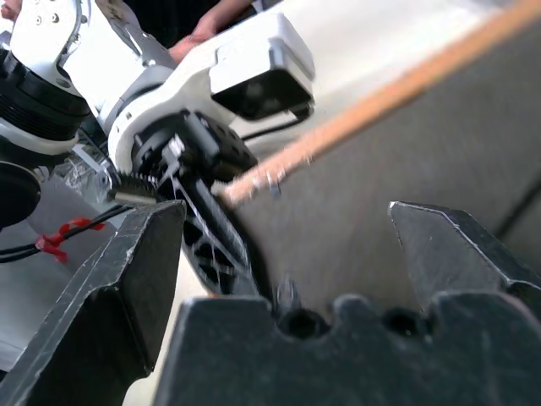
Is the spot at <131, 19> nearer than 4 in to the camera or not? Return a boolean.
False
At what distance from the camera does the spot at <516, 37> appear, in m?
0.132 m
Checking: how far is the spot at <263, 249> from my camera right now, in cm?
13.2 cm
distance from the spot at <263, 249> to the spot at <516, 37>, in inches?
5.2 in
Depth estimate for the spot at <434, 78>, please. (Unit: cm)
13.5 cm
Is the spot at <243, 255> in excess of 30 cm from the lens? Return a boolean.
False
